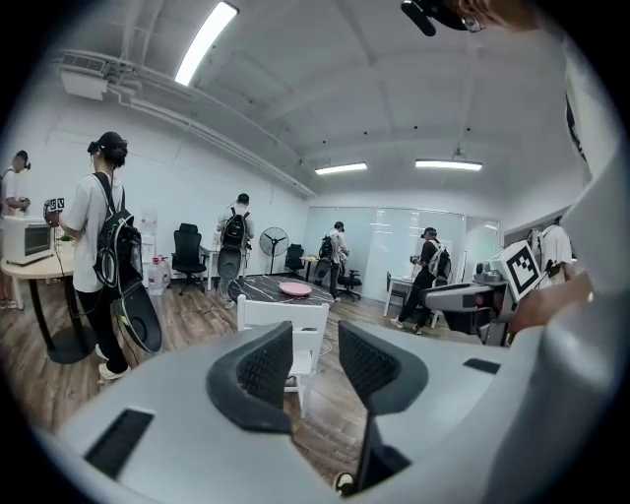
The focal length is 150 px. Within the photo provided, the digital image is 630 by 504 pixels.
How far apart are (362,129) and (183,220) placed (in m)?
4.03

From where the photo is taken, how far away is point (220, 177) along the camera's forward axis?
8.573ft

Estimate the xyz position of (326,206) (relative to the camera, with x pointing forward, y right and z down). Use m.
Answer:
(4.370, 0.287, -1.347)

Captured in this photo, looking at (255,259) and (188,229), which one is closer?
(188,229)

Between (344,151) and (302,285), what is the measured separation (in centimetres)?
339.3

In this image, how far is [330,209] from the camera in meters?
4.30

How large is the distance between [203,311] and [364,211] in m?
3.96

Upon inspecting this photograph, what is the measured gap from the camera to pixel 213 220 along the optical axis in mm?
2655

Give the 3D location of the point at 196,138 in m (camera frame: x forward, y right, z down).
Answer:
(1.978, -2.319, -2.174)

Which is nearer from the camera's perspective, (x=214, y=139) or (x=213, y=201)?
(x=214, y=139)

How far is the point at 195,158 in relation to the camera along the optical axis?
2097mm

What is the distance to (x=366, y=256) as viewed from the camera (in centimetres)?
367.5

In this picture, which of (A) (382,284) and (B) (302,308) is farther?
(A) (382,284)

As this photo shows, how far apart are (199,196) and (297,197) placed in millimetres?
2844

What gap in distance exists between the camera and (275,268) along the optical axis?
13.869ft

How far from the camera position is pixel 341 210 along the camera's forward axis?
411.5 cm

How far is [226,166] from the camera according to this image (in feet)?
8.70

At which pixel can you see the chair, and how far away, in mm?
[280, 313], 543 mm
